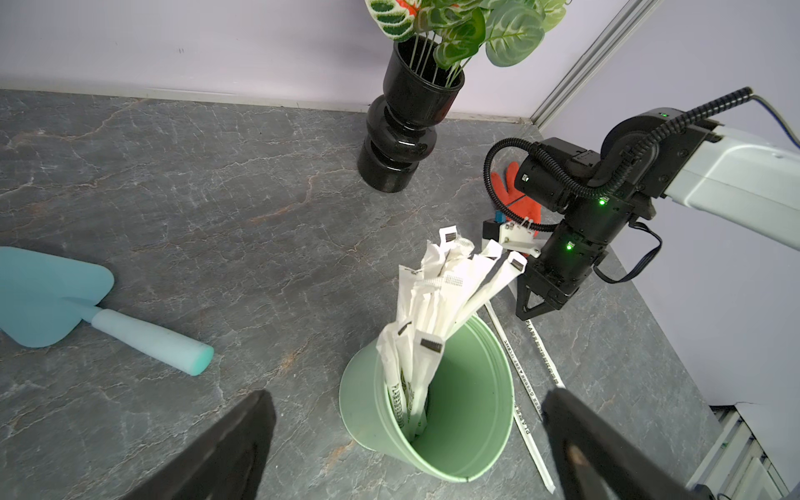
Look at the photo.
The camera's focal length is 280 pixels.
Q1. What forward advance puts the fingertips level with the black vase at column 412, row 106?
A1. About 29.5 cm

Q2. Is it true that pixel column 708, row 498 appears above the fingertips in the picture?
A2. No

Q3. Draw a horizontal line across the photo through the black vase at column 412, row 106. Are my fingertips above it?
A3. No

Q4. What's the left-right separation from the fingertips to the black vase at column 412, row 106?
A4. Right: 1.1 cm

